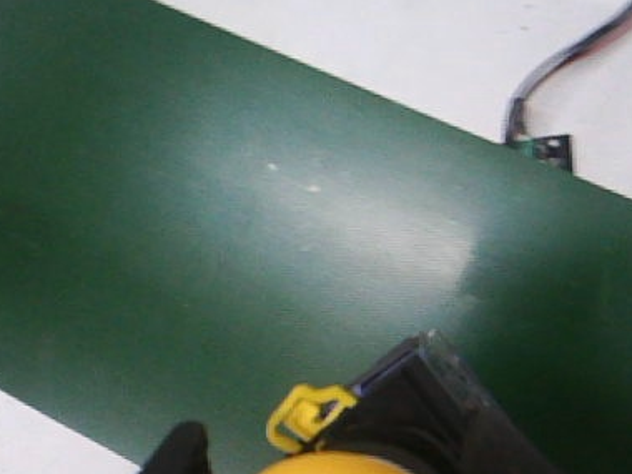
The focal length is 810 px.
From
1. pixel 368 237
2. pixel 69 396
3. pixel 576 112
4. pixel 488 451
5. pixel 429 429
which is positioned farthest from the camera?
pixel 576 112

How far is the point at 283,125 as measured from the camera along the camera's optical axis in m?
0.27

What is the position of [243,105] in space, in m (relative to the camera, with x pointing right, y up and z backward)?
(-0.024, 0.043, -0.270)

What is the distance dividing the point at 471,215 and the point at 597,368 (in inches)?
2.31

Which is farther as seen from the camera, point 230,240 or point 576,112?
point 576,112

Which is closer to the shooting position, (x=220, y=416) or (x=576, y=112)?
(x=220, y=416)

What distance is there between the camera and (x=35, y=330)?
0.28m

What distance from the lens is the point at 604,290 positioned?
23.8cm

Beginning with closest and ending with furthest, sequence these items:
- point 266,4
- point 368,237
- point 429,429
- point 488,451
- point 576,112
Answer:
point 488,451 → point 429,429 → point 368,237 → point 576,112 → point 266,4

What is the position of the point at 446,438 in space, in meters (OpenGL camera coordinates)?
(0.020, -0.031, -0.124)

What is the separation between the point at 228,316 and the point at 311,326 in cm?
2.8

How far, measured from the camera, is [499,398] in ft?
0.80

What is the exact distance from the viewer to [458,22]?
32.4cm

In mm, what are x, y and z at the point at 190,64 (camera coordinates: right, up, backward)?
(-42, 57, -274)

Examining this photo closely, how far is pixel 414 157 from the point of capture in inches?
10.01

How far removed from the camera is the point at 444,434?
0.12 metres

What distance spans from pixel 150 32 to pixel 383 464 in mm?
210

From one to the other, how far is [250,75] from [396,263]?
78 mm

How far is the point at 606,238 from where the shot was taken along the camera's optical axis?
0.24 m

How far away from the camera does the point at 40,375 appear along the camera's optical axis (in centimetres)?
28.2

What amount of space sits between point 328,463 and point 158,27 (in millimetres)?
208

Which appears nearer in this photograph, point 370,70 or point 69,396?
point 69,396

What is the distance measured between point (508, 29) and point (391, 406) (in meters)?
0.23
